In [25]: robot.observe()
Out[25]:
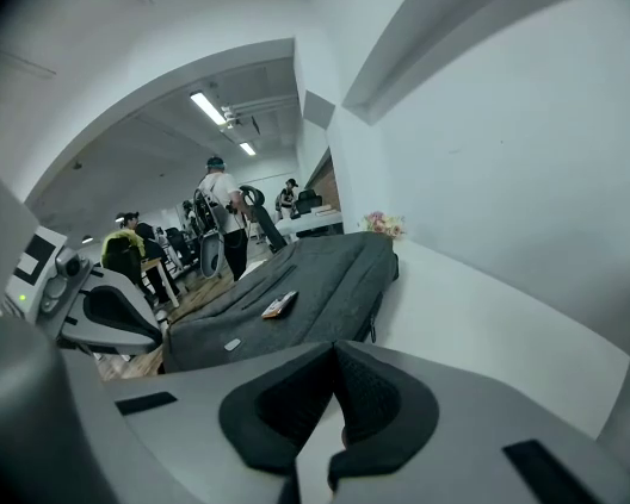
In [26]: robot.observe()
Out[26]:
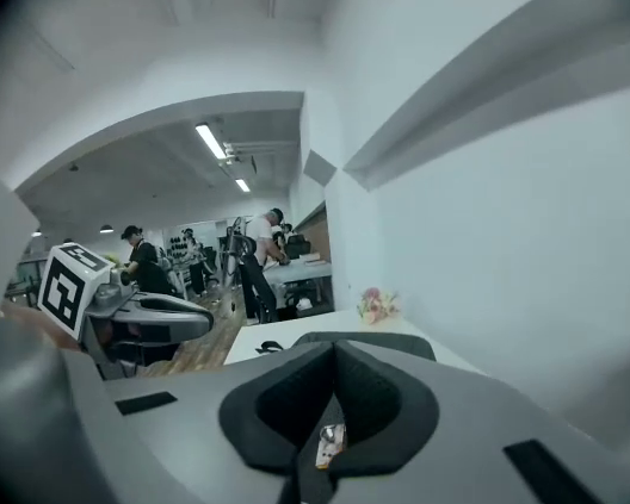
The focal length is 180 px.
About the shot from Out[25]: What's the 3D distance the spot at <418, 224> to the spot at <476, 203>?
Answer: approximately 13.6 inches
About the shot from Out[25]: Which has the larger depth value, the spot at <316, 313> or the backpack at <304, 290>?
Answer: the backpack at <304, 290>
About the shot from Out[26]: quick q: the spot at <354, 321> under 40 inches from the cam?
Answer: yes
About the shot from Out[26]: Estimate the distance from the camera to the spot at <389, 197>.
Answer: approximately 33.5 inches
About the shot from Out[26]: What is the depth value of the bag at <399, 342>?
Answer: approximately 12.7 inches
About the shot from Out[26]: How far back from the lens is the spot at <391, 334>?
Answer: approximately 13.4 inches
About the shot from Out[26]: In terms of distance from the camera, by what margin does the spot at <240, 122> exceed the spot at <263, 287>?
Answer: approximately 52.2 inches
